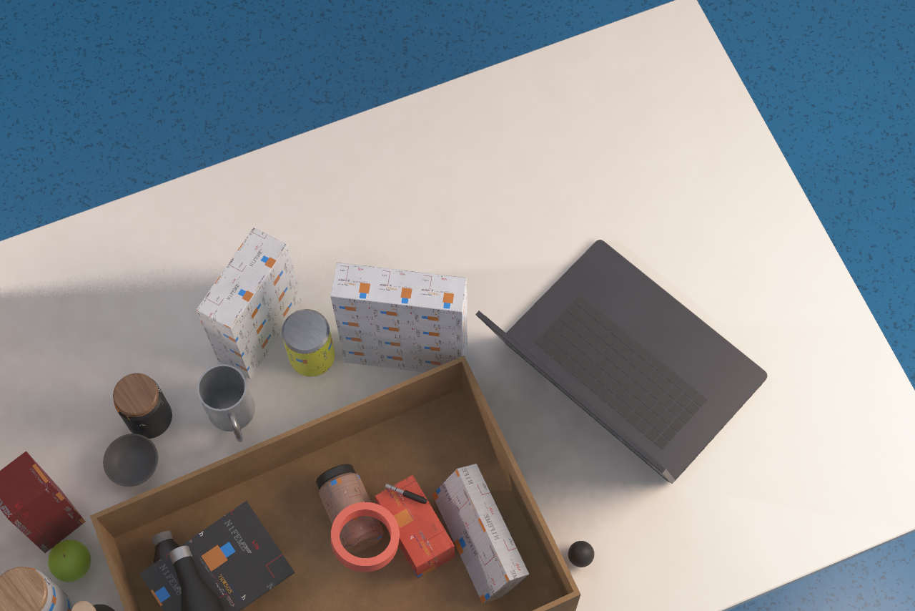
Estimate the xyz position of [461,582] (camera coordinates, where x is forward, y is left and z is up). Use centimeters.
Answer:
(229.3, -0.6, -41.6)

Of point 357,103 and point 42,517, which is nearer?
point 42,517

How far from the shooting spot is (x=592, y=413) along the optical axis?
2.168 meters

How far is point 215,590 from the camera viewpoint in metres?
2.226

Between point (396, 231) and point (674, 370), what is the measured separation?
20.16 inches

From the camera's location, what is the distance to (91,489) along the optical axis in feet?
7.733

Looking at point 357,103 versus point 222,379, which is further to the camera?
point 357,103

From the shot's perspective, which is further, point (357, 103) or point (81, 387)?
point (357, 103)

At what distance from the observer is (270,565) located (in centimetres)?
223.9

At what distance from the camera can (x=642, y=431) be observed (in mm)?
2372

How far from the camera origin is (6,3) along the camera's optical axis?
11.239 feet

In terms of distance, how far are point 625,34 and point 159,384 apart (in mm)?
1008

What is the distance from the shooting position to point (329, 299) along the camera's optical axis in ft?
8.130

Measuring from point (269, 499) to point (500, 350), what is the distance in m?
0.436

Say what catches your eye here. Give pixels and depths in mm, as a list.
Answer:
- ball (580, 554): 2271 mm
- box (480, 534): 2240 mm

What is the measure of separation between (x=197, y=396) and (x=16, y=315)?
13.16 inches

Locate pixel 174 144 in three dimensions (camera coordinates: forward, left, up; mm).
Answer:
(3282, 611, 348)

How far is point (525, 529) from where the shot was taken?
91.48 inches
